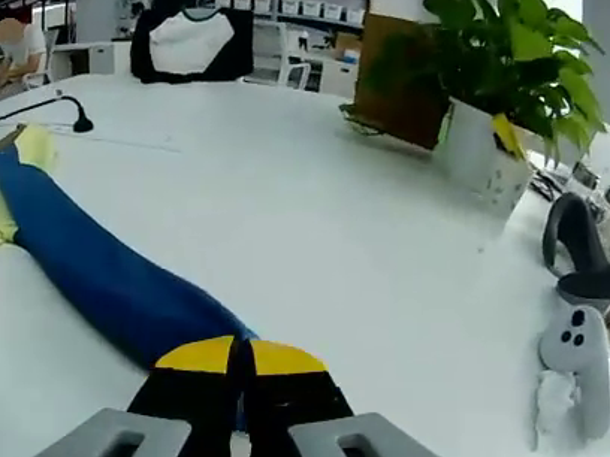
Along the viewing direction, how far away is pixel (x=335, y=291) in cm? Format: JSON
=> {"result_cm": 24.2}
Would you say the blue sleeve at (x=88, y=272) lies more than 28 cm from where the camera is? Format: JSON
=> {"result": false}
How far into the scene is pixel (x=320, y=326), counting from the camera in cm? Format: JSON
=> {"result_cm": 21.2}
Pixel (x=126, y=56) — depth in cm? Format: JSON
=> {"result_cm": 268.3}
Please tell me the depth of pixel (x=172, y=332) as seen from the camera. [cm] Format: JSON
=> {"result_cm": 15.5}
From the camera, how far is pixel (x=201, y=11) in cm? Format: JSON
=> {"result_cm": 89.0}
How far back from pixel (x=477, y=259) is pixel (x=320, y=42) along the optical axis in cm? Format: JSON
=> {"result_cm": 247.4}
Measure the blue sleeve at (x=88, y=272) to pixel (x=201, y=11), straight line. [cm] Format: JSON
=> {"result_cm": 109.8}
